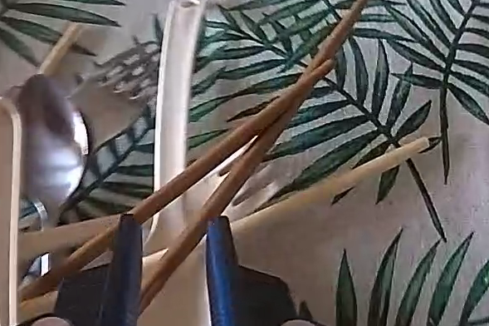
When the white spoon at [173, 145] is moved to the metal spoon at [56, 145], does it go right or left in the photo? Left.
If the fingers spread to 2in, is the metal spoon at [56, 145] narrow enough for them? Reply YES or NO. YES.
